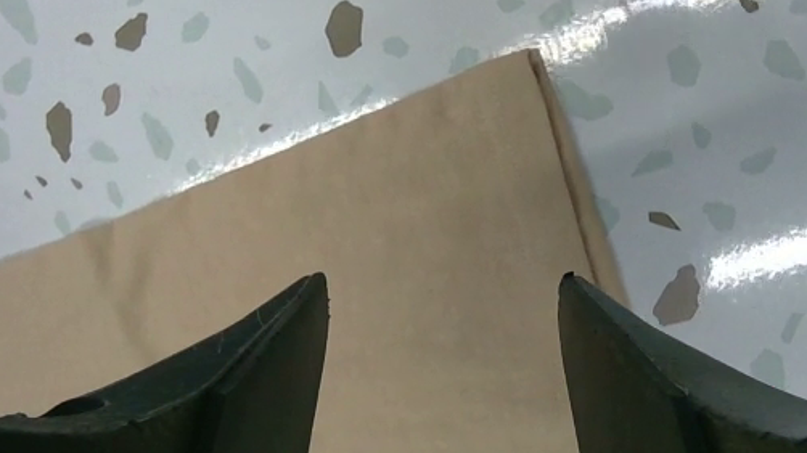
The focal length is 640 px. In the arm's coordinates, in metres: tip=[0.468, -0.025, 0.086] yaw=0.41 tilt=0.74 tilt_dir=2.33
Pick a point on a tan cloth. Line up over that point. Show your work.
Tan cloth: pixel (442, 217)
Going straight down, the gripper lands at: (506, 227)
Error right in the image ≈ -0.023 m
Error up in the image ≈ 0.002 m
Image right, in the arm's axes = (cos(yaw), sin(yaw)) = (cos(0.41), sin(0.41)) = (0.917, 0.399)
Image up, in the arm's axes = (-sin(yaw), cos(yaw)) = (-0.399, 0.917)
Move = error right × image right + error up × image up = -0.023 × (0.917, 0.399) + 0.002 × (-0.399, 0.917) = (-0.022, -0.007) m
New position = tip + move = (0.468, -0.025) + (-0.022, -0.007) = (0.446, -0.032) m
Distance to move = √((-0.022)² + (-0.007)²) = 0.023 m
Already lined up (within 0.02 m)? 0.023 ≥ 0.02, so no
